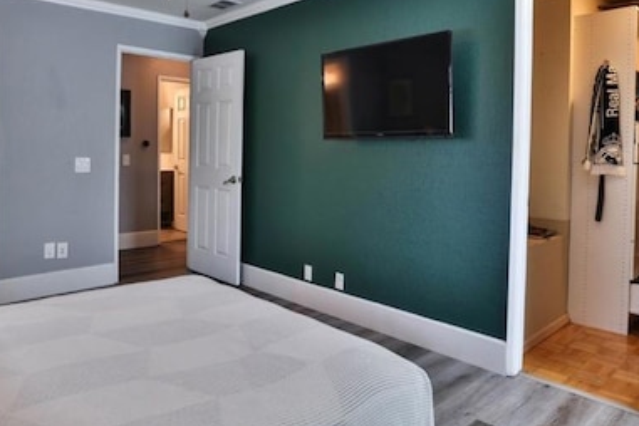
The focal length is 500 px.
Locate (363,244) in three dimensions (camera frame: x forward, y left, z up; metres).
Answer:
(3.55, -0.30, -0.21)

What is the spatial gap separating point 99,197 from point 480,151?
319 centimetres

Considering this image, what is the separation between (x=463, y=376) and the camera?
2.87 metres

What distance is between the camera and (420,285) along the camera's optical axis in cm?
324

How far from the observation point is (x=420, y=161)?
3.15 metres

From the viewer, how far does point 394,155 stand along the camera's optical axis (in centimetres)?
329

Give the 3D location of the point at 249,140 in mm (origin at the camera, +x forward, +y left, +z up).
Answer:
(4454, 652, 677)

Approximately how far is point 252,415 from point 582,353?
274 centimetres

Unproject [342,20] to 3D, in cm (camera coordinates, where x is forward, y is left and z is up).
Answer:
(349, -17, 140)

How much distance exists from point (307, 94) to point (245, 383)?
9.25 ft

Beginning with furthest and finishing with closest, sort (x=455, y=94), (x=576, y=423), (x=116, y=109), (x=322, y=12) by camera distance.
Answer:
(x=116, y=109) > (x=322, y=12) > (x=455, y=94) > (x=576, y=423)

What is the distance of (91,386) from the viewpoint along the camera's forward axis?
1.34m

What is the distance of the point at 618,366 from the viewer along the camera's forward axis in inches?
122

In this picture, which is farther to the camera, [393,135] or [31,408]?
[393,135]

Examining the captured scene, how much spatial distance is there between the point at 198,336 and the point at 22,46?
325cm

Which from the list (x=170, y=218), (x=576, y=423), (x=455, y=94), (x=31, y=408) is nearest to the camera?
(x=31, y=408)

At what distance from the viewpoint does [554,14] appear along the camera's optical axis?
3.53 metres

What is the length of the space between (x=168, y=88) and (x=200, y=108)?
2.29 m

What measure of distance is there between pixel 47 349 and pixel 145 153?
4817mm

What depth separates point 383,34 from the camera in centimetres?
325

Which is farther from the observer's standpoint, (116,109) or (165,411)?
(116,109)

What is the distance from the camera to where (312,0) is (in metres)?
3.68

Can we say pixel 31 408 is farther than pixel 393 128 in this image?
No
